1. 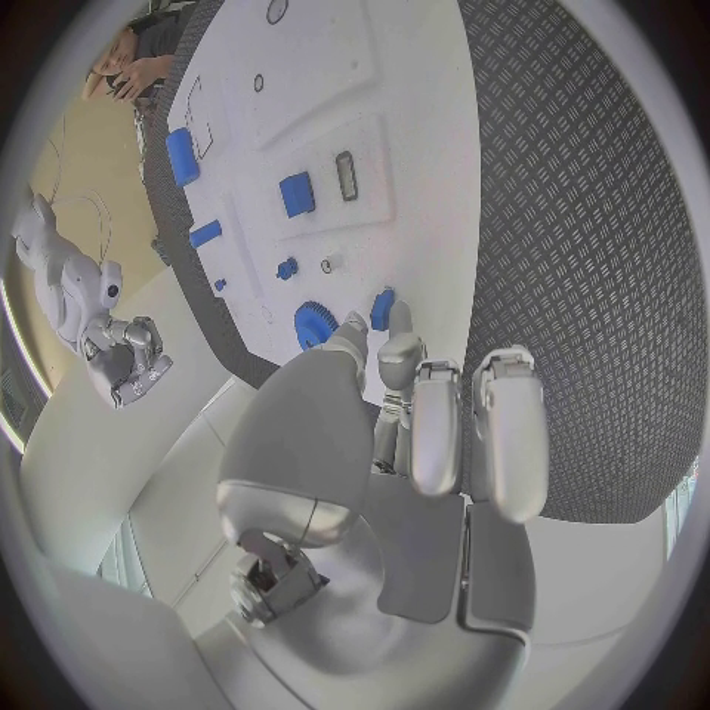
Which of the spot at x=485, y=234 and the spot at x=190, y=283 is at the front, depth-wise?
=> spot at x=485, y=234
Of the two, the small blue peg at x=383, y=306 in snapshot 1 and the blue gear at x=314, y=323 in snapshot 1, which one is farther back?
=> blue gear
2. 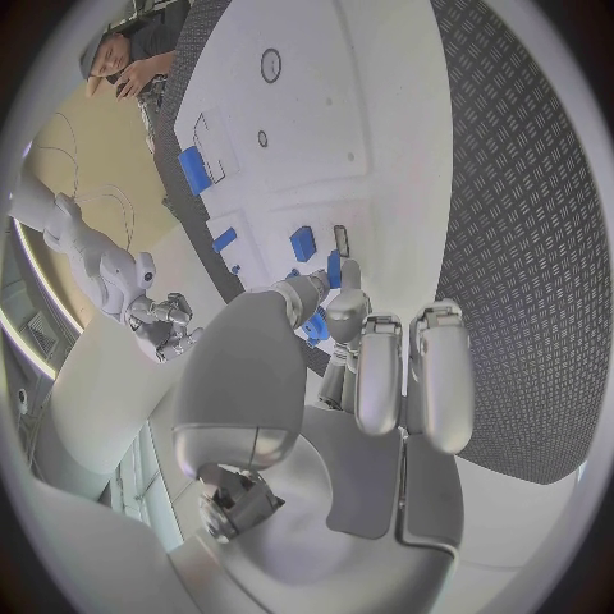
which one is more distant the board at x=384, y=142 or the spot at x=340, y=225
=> spot at x=340, y=225
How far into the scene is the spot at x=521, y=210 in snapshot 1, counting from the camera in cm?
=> 7.7
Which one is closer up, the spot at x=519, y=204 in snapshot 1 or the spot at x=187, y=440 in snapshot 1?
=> spot at x=519, y=204 in snapshot 1
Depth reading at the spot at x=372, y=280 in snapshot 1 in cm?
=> 14.7
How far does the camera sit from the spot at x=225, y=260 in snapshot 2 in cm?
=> 33.1
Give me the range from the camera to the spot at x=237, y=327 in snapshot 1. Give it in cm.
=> 34.1
